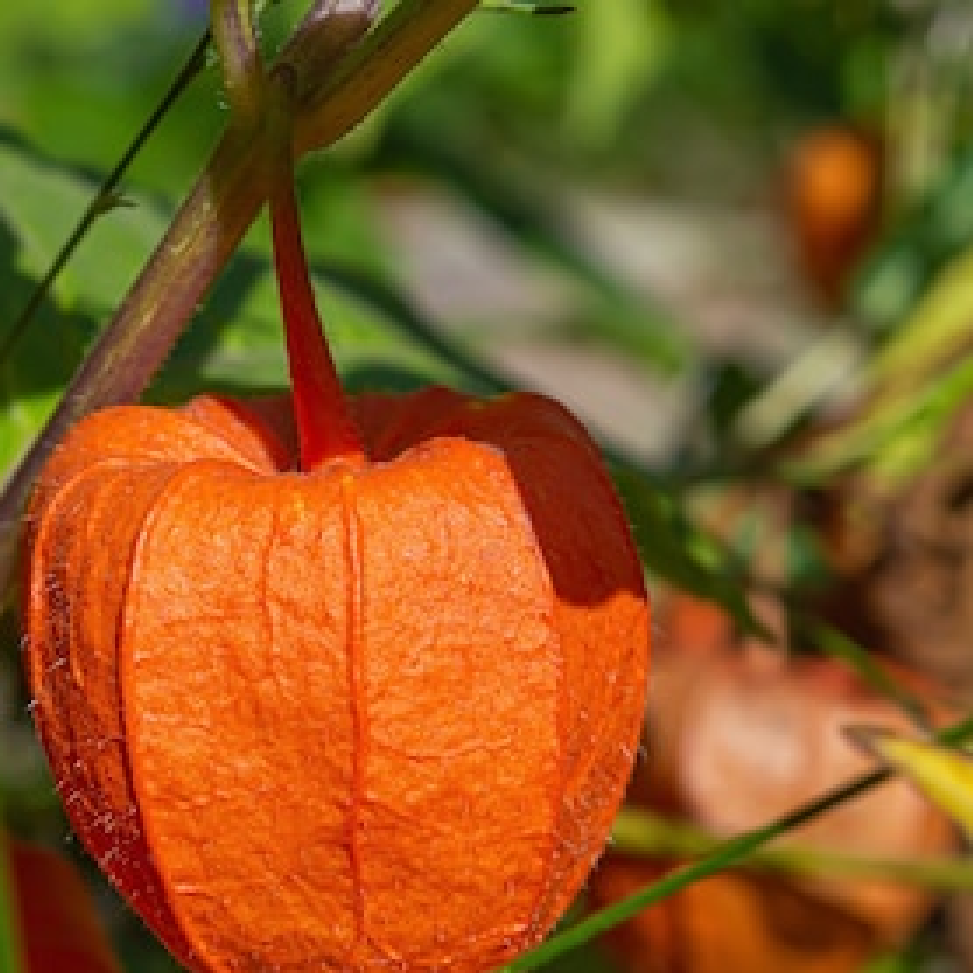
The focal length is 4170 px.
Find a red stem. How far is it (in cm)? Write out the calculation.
Position in the image: (309, 344)
Opposite edges: (278, 183), (330, 460)
Span in the image = √((330 - 278)² + (460 - 183)²) = 282 px
Physical span ≈ 2.0 cm
Depth = focal length × physical span / span in the image = 4170 × 2.0 / 282 = 29.6 cm
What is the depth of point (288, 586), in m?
0.28
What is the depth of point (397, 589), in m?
0.28
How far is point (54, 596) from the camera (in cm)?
29.5
